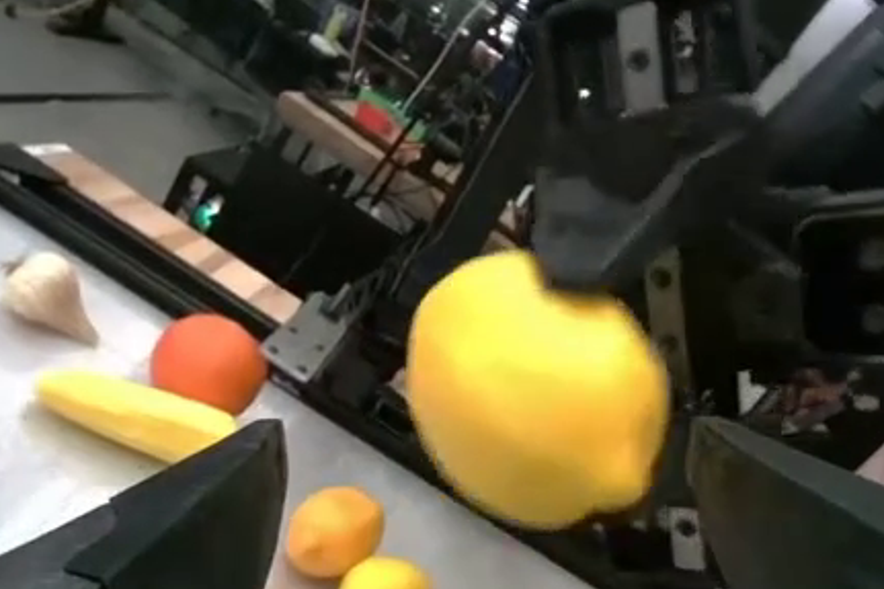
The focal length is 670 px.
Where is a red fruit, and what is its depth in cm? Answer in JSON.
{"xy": [208, 362], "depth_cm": 43.5}
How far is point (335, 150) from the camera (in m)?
1.773
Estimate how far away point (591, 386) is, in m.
0.119
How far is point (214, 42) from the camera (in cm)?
420.2
